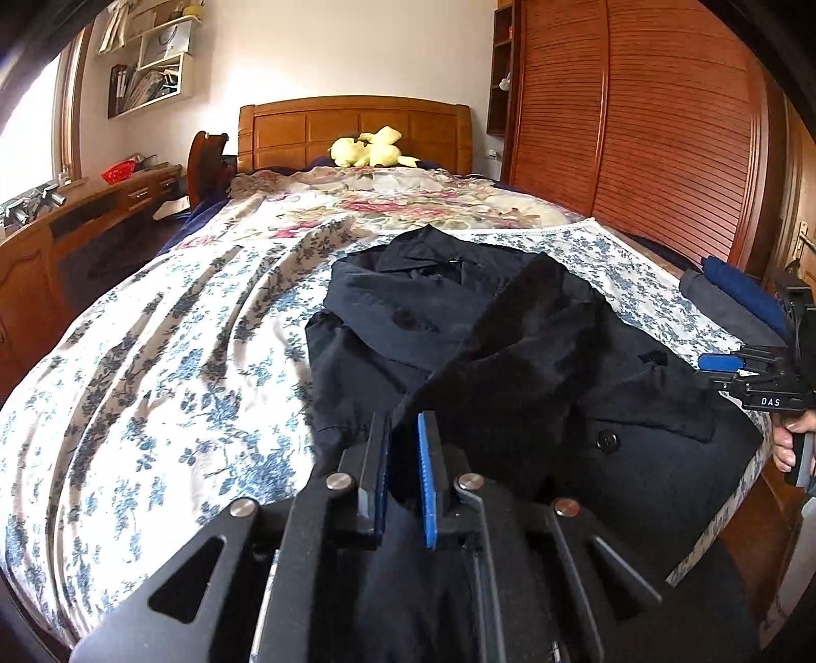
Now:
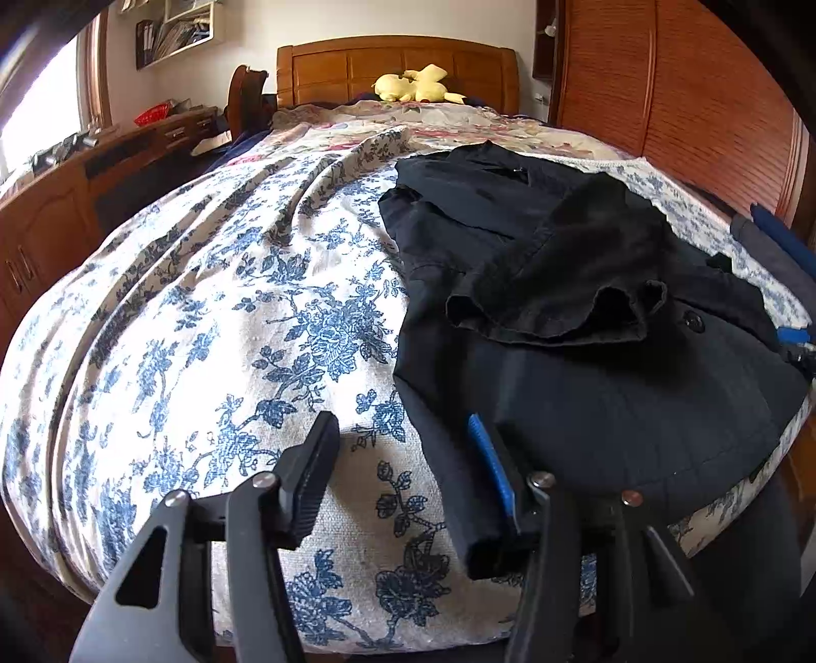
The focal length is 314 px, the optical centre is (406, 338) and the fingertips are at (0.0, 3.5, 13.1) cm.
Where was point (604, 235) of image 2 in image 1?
[525, 362]
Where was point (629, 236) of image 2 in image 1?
[553, 356]
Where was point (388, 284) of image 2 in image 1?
[300, 441]
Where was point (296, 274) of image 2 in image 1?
[230, 413]
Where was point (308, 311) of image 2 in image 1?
[237, 465]
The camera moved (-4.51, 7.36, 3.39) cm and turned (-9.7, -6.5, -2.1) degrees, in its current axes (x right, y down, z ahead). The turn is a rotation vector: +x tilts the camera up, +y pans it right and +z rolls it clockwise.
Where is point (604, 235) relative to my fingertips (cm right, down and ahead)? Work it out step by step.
Same point in image 1: (525, 362)
Lens distortion: too large to triangulate
Depth by eye ≈ 22.0 cm
Right of the camera ≈ 17.0 cm
Down from the camera ≈ -8.9 cm
Offset = (right, down, depth) - fingertips = (17.0, -8.9, 22.0) - (0.0, 3.5, 13.1) = (17.0, -12.4, 8.9) cm
If I closed now, would that point be between the fingertips? no
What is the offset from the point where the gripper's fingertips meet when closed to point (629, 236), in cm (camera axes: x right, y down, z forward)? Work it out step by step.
Same point in image 1: (553, 356)
Lens distortion: too large to triangulate
Depth by eye ≈ 23.1 cm
Right of the camera ≈ 21.2 cm
Down from the camera ≈ -9.8 cm
Offset = (right, down, depth) - fingertips = (21.2, -9.8, 23.1) - (0.0, 3.5, 13.1) = (21.2, -13.3, 10.0) cm
If I closed now, would that point be between the fingertips? no
